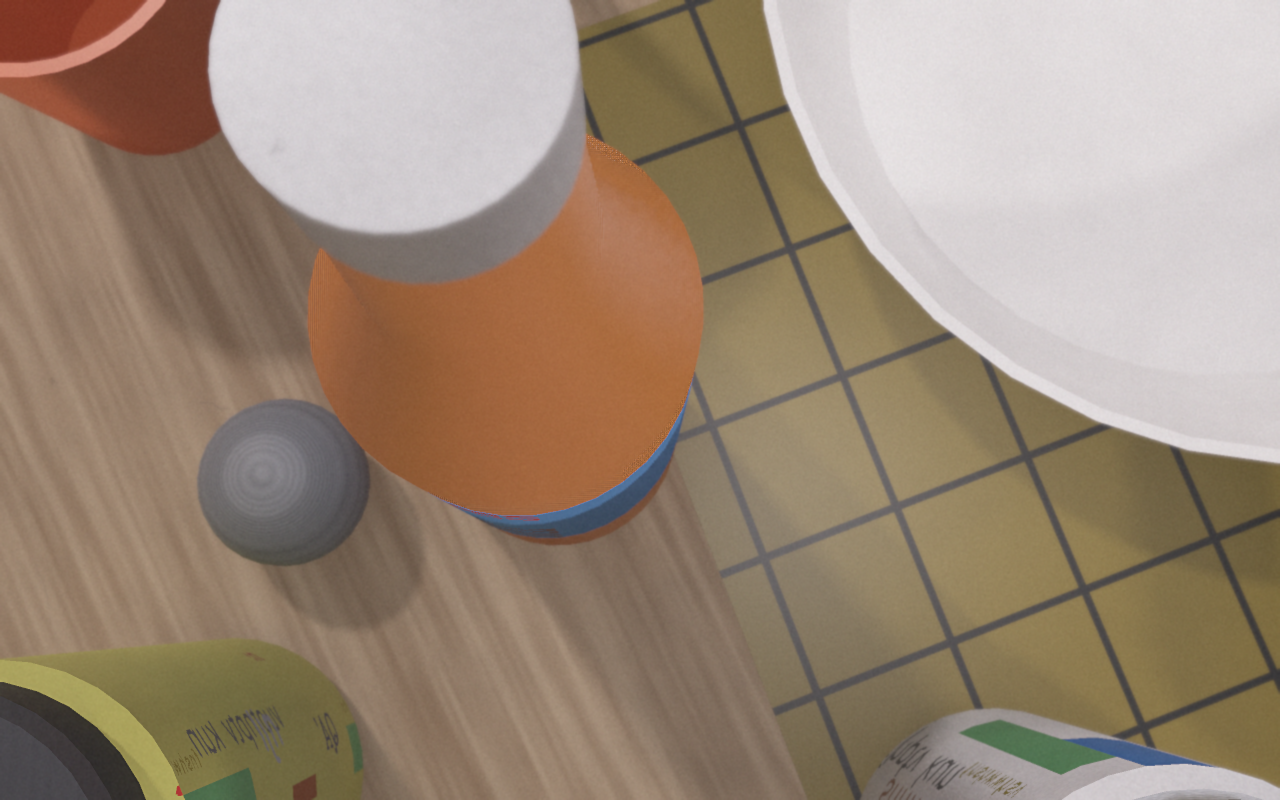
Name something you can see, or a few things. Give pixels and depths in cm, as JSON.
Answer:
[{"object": "bottle", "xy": [471, 251], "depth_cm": 11.4}]

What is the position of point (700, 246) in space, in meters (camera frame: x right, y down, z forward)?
(0.016, -0.040, 0.343)

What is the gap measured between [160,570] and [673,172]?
0.543 feet

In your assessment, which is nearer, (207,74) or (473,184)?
(473,184)

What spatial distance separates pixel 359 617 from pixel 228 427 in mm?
60

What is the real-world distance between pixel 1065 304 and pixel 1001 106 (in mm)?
55

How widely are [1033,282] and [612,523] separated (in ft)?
0.42

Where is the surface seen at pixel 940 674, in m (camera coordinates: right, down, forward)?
(0.074, 0.068, 0.326)

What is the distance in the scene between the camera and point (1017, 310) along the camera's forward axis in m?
0.34

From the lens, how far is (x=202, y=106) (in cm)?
32.5

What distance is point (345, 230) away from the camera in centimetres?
10.6

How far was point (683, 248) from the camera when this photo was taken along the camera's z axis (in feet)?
0.64

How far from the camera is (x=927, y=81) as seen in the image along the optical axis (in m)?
0.35

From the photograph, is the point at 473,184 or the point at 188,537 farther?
the point at 188,537

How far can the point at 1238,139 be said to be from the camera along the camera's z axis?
34.3cm

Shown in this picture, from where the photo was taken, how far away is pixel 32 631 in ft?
1.08

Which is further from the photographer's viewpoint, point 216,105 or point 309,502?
point 309,502

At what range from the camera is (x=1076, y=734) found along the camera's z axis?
0.844 ft
